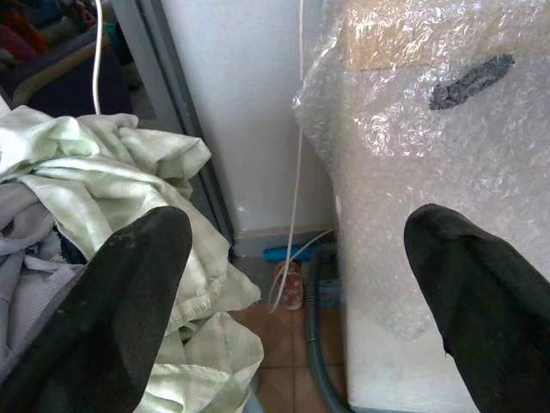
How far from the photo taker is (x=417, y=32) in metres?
0.232

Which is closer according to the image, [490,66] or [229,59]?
[490,66]

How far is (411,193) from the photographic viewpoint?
11.65 inches

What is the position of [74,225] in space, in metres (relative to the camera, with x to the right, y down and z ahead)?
(-0.158, 0.015, 0.268)

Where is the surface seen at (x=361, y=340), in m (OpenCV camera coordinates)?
(0.122, 0.197, 0.509)

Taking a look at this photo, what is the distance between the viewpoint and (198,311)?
0.274 m

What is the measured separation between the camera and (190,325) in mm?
275

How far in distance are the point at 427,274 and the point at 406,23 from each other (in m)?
0.203

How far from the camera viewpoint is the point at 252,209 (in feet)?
3.187

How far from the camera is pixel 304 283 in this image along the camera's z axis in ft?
3.134

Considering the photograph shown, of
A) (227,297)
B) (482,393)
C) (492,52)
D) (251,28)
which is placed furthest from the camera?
(251,28)

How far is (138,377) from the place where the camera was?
0.070m

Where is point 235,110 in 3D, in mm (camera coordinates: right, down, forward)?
(-103, -227, 828)

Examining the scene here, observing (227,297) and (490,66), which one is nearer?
(490,66)

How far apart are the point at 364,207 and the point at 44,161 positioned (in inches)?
11.51

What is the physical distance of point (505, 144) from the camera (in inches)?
10.06

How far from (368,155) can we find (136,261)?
252 mm

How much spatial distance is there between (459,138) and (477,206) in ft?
0.207

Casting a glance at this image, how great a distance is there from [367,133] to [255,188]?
2.194 ft

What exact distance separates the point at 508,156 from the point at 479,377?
0.242m

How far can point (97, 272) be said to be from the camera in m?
0.064

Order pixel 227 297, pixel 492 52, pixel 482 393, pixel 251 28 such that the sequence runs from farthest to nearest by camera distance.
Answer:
pixel 251 28 > pixel 227 297 > pixel 492 52 > pixel 482 393

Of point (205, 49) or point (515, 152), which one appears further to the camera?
point (205, 49)
